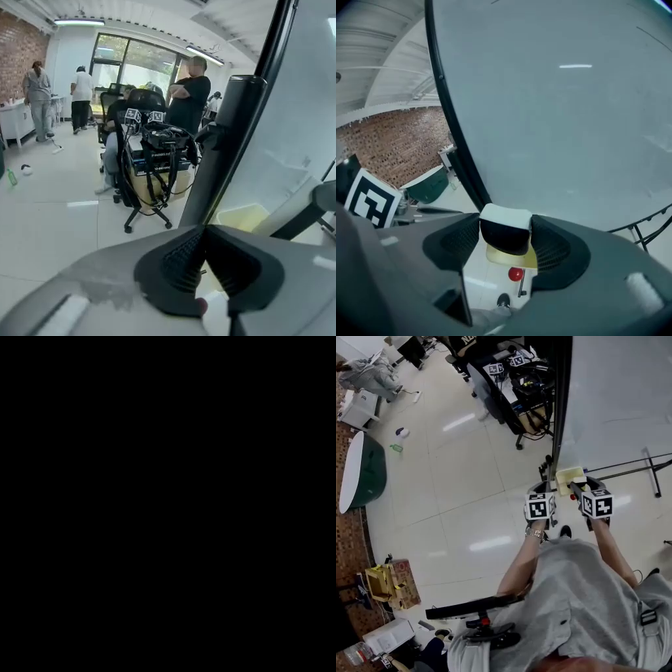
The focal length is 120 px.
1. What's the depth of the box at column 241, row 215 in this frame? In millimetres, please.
About 191 millimeters.
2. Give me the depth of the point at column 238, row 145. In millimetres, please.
About 91 millimeters.
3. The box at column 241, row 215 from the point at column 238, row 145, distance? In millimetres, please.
About 164 millimeters.
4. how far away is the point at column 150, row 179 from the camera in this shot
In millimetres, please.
About 725 millimeters.
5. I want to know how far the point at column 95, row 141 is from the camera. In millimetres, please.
About 2429 millimeters.
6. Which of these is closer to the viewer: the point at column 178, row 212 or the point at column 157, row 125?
The point at column 157, row 125.
